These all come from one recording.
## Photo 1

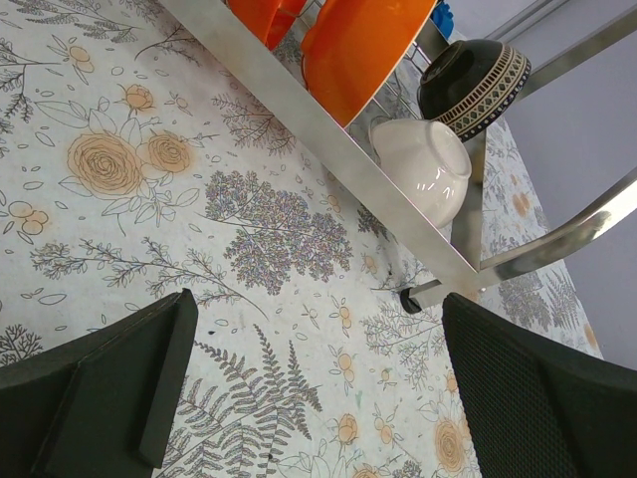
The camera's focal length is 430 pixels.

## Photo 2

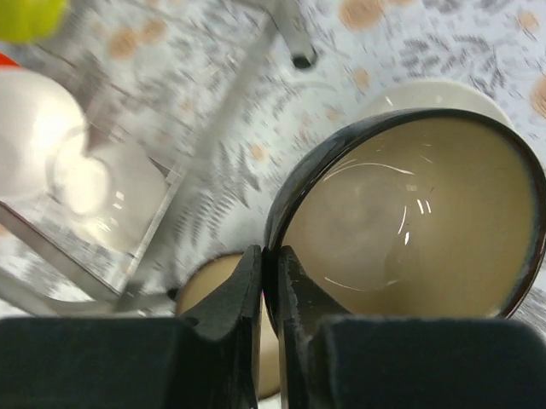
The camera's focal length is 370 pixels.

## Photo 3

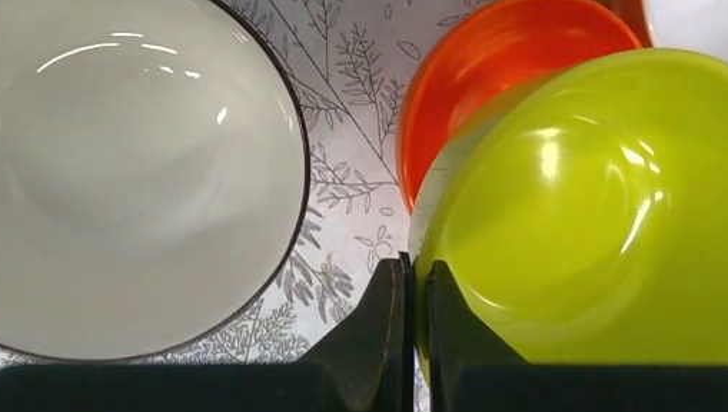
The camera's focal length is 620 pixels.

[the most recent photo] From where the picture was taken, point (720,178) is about seventeen centimetres away.
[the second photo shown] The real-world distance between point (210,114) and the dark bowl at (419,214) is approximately twenty-five centimetres.
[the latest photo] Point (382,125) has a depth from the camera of twenty-six centimetres.
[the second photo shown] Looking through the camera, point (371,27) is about thirty-four centimetres away.
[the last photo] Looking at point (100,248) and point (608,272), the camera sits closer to point (608,272).
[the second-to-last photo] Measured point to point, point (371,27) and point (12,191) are thirty-six centimetres apart.
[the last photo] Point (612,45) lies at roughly twenty-three centimetres from the camera.
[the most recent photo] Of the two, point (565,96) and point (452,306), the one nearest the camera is point (452,306).
